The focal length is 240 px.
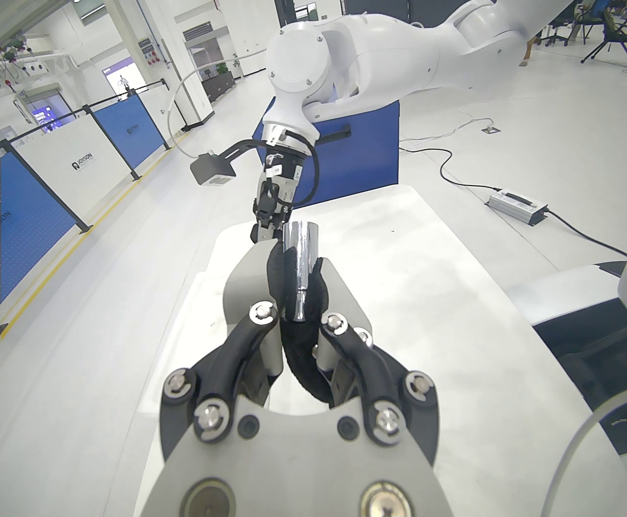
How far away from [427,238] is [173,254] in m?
1.893

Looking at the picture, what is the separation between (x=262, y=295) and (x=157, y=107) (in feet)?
20.530

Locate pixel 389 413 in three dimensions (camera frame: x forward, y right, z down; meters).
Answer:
(0.060, 0.023, 0.040)

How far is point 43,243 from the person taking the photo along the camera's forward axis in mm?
2340

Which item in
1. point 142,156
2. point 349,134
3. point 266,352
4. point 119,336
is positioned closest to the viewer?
point 266,352

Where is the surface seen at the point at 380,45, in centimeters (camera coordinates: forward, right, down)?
(26.4, 9.5, -25.8)

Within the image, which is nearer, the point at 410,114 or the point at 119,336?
the point at 119,336

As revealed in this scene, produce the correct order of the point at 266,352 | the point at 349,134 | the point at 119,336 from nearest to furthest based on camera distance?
the point at 266,352 → the point at 349,134 → the point at 119,336

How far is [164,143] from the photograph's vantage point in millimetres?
4726

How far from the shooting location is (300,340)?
0.371ft

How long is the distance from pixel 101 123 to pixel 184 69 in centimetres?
273.9

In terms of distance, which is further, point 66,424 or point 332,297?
point 66,424

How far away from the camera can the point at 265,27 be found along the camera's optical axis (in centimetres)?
515.6

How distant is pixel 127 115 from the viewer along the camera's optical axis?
3.787 metres

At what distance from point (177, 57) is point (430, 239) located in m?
6.615

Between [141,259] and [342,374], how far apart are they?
91.82 inches

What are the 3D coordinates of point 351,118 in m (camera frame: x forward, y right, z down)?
(0.614, 0.136, -0.384)

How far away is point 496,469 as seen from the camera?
228 millimetres

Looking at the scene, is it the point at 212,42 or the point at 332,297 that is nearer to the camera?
the point at 332,297

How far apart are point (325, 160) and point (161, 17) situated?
626.0 cm

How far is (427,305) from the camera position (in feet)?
1.285

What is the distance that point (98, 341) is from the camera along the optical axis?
1.407m

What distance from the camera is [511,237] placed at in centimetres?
117.1
